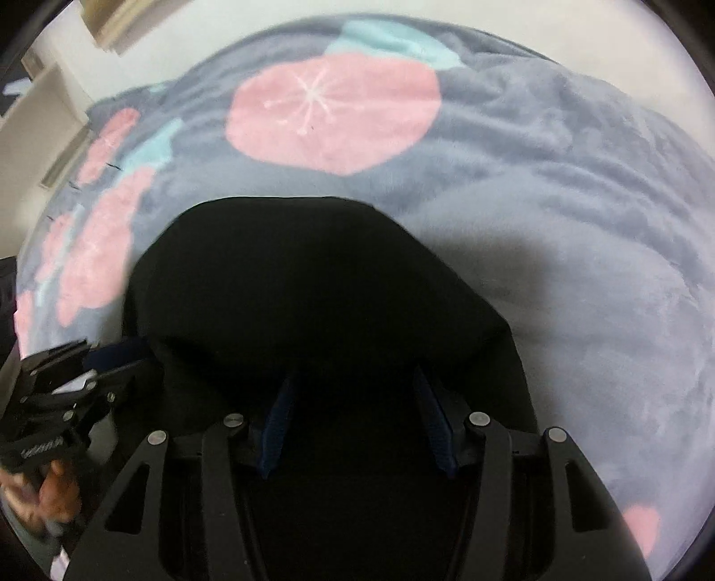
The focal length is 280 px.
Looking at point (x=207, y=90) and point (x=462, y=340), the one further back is point (x=207, y=90).
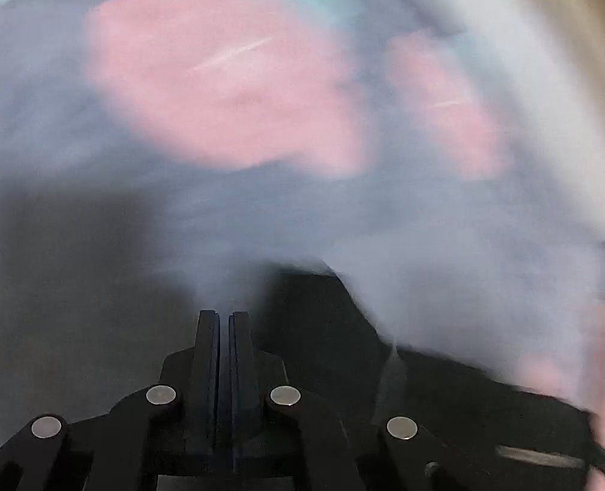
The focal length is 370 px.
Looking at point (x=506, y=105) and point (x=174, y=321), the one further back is point (x=506, y=105).
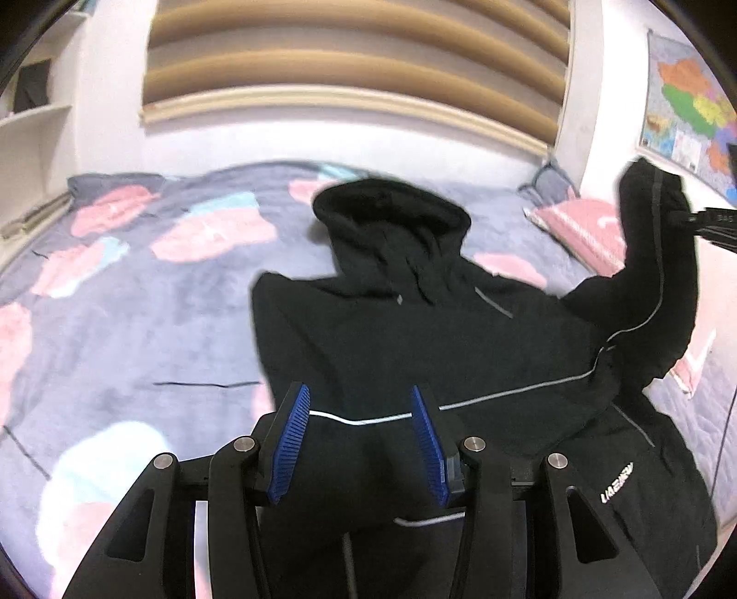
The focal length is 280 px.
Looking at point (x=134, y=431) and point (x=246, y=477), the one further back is point (x=134, y=431).
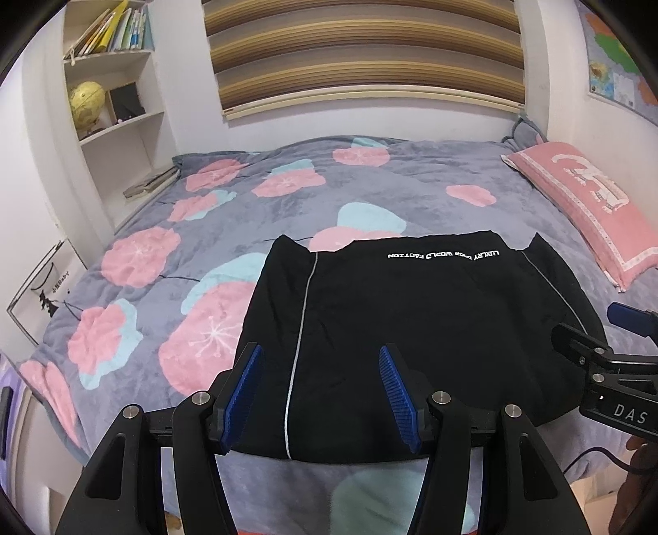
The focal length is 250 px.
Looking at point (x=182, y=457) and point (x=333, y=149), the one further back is point (x=333, y=149).
